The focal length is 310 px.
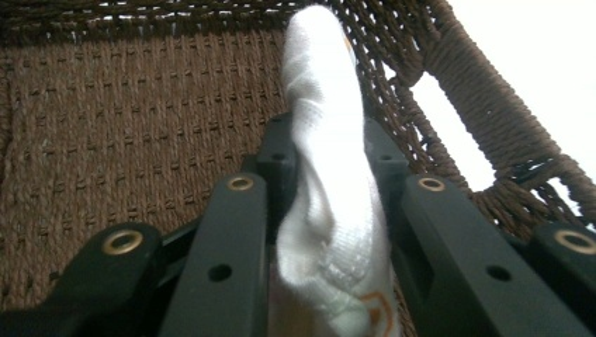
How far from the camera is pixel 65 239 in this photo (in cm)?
17.1

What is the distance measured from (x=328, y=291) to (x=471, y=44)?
0.151 m

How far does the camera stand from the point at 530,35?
1.331 feet

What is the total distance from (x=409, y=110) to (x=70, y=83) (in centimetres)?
23.4

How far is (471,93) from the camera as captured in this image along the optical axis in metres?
0.158

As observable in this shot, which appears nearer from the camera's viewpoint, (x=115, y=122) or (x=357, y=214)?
(x=357, y=214)

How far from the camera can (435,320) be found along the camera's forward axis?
0.061 metres

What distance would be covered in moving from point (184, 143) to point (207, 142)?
15mm

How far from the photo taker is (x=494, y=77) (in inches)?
5.80

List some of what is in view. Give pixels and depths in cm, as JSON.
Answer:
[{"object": "basket", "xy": [127, 120], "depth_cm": 21.0}]

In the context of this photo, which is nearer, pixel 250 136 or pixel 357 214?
pixel 357 214

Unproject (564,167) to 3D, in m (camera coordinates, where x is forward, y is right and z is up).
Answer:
(0.127, 0.112, 0.000)

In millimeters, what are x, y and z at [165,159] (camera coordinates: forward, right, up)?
(203, -89, 6)

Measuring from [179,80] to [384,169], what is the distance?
0.198 metres

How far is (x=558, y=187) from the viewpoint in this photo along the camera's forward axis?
130 mm

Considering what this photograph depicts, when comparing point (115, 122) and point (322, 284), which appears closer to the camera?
point (322, 284)

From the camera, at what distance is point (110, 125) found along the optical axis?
20.5 centimetres

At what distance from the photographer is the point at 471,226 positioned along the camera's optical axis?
6.4 centimetres
